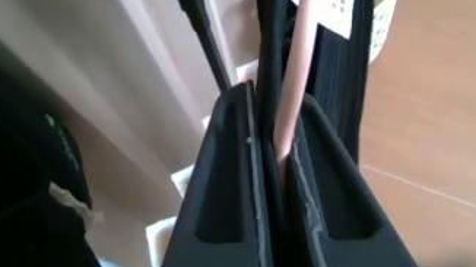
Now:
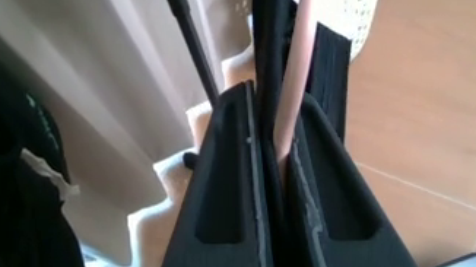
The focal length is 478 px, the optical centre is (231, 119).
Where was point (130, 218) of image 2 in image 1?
[149, 229]
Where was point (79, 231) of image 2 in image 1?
[98, 249]
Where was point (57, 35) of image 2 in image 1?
[74, 51]
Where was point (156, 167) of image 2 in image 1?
[174, 177]
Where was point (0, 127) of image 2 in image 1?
[24, 161]
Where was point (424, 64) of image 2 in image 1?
[444, 67]
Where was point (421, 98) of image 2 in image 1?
[442, 102]
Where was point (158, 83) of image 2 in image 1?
[175, 94]
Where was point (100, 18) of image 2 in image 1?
[116, 31]
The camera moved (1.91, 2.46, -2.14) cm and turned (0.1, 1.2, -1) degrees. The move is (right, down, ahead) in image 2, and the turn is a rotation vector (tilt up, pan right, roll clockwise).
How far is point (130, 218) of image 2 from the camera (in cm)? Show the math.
Match in image 1: (149, 229)
Lens distortion: small
Without the rotation = (149, 229) rotated by (-0.1, -1.2, 1) degrees = (137, 229)
Disparity in y = 229 - 218 = 11 px
Pixels from centre = 229 - 119 = 110 px
Depth = (focal length · move down - pixels from centre · move ahead) / disparity = (478 · 2.46 - 110 · (-2.14)) / 11 = (1175.88 - (-235.4)) / 11 = 1411.28 / 11 = 128.3 cm
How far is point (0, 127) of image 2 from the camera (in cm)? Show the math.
Match in image 1: (24, 161)
Lens distortion: small
Without the rotation = (24, 161) rotated by (-0.1, -1.2, 1) degrees = (11, 158)
Disparity in y = 158 - 127 = 31 px
Pixels from centre = 158 - 119 = 39 px
Depth = (focal length · move down - pixels from centre · move ahead) / disparity = (478 · 2.46 - 39 · (-2.14)) / 31 = (1175.88 - (-83.46)) / 31 = 1259.34 / 31 = 40.6 cm
